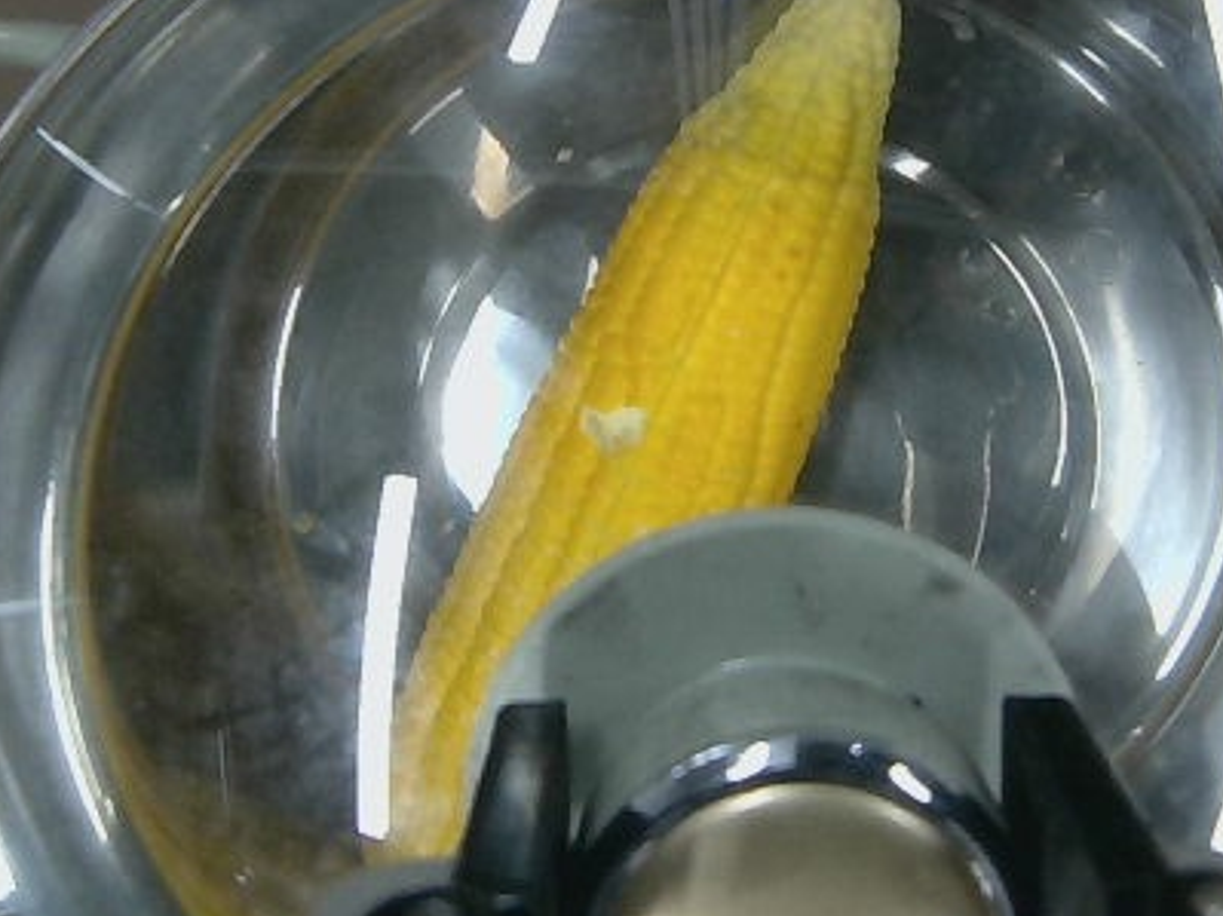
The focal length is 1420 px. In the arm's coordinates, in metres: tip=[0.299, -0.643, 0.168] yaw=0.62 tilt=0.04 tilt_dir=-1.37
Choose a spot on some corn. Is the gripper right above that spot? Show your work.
Corn: at (675, 415)
Going straight down, the gripper lands at: (785, 786)
Error right in the picture ≈ -0.014 m
Error up in the picture ≈ 0.026 m
Picture right, in the arm's axes = (cos(yaw), sin(yaw)) = (cos(0.62), sin(0.62)) = (0.814, 0.581)
Picture up, in the arm's axes = (-sin(yaw), cos(yaw)) = (-0.581, 0.814)
Move = error right × picture right + error up × picture up = -0.014 × (0.814, 0.581) + 0.026 × (-0.581, 0.814) = (-0.027, 0.013) m
Target = tip + move = (0.299, -0.643) + (-0.027, 0.013) = (0.272, -0.630) m
Length of the move = √((-0.027)² + 0.013²) = 0.030 m
Lined up (within 0.02 m)? 0.030 ≥ 0.02, so no
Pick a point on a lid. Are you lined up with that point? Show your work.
Lid: at (1221, 326)
Going straight down, the gripper lands at: (785, 786)
Error right in the picture ≈ 0.084 m
Error up in the picture ≈ 0.033 m
Picture right, in the arm's axes = (cos(yaw), sin(yaw)) = (cos(0.62), sin(0.62)) = (0.814, 0.581)
Picture up, in the arm's axes = (-sin(yaw), cos(yaw)) = (-0.581, 0.814)
Move = error right × picture right + error up × picture up = 0.084 × (0.814, 0.581) + 0.033 × (-0.581, 0.814) = (0.049, 0.076) m
Target = tip + move = (0.299, -0.643) + (0.049, 0.076) = (0.348, -0.567) m
Length of the move = √(0.049² + 0.076²) = 0.090 m
Lined up (within 0.02 m)? 0.090 ≥ 0.02, so no
